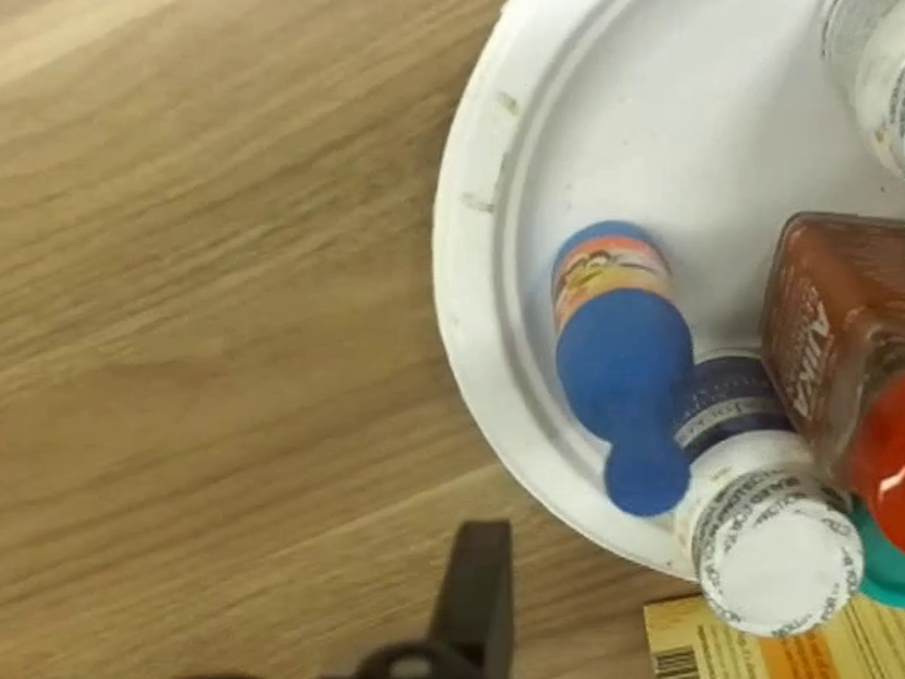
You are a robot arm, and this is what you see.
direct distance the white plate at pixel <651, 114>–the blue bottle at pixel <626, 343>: 0.069 m.
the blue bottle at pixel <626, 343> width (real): 0.032 m.
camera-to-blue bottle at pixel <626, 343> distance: 0.255 m.
